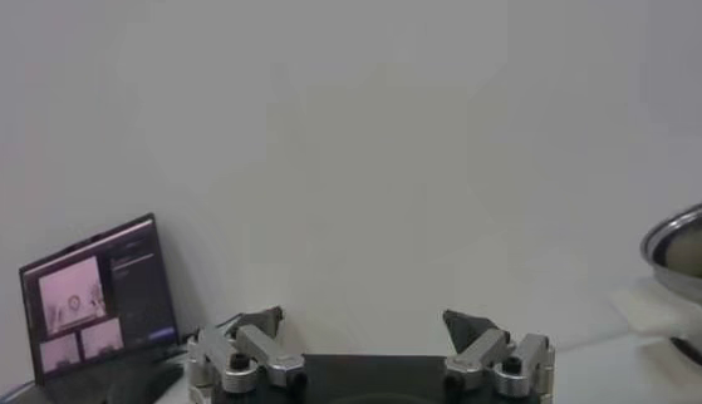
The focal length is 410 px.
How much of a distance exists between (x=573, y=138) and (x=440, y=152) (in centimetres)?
19.7

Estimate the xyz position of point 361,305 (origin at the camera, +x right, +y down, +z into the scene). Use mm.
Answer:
(17, 180, 715)

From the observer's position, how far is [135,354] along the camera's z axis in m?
0.758

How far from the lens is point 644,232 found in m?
0.613

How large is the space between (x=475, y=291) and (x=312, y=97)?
423 mm

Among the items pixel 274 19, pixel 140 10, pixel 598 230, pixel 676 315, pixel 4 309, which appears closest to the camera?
pixel 676 315

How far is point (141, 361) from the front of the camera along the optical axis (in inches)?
27.91

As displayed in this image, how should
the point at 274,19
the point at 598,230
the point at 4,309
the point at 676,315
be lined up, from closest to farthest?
1. the point at 676,315
2. the point at 598,230
3. the point at 274,19
4. the point at 4,309

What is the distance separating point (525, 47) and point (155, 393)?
70.5cm

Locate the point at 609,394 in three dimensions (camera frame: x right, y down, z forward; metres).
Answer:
(0.332, 0.247, 0.519)

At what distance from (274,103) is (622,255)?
0.608m

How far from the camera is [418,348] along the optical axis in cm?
69.8

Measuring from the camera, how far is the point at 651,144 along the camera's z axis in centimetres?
60.1

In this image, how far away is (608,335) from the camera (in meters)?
0.632

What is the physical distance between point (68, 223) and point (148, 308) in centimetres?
26.5

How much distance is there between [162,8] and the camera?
2.467 ft

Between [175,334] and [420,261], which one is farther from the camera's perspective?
[175,334]

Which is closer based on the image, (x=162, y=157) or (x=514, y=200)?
(x=514, y=200)

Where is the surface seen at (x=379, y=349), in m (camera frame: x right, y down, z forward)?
(0.050, 0.257, 0.713)

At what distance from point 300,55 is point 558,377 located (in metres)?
0.643

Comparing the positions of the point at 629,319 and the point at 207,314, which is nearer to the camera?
the point at 629,319

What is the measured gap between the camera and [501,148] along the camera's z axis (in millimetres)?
647

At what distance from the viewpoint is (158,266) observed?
76.4 centimetres
